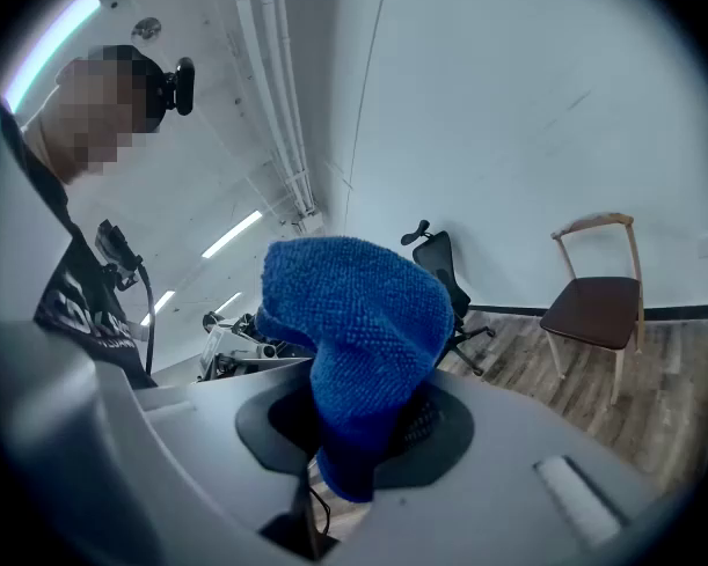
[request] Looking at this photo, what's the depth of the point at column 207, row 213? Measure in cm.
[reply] 243.6 centimetres
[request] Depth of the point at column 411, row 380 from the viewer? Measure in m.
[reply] 0.067 metres
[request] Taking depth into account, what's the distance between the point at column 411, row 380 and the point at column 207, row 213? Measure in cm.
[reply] 371.9 centimetres
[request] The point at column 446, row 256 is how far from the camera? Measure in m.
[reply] 1.287 metres
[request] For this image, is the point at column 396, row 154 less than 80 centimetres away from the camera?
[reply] No
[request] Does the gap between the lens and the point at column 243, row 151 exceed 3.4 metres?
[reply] No
